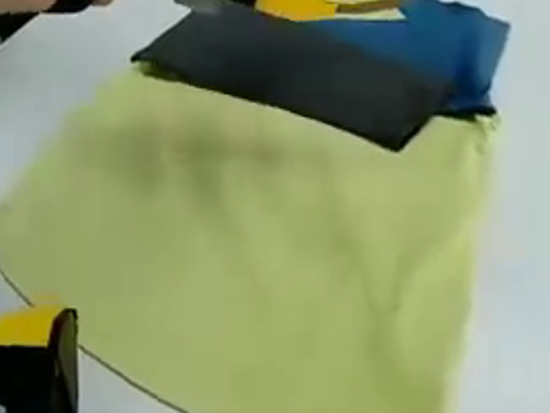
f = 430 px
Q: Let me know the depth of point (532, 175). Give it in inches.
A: Close to 9.5 in.
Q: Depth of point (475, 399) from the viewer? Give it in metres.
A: 0.173 m.
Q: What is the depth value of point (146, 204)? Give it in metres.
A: It's roughly 0.290 m from the lens.
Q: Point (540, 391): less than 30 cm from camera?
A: Yes.
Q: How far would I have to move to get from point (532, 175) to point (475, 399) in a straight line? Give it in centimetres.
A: Around 14.7 cm, point to point.
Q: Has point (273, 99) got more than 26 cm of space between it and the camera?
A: Yes.
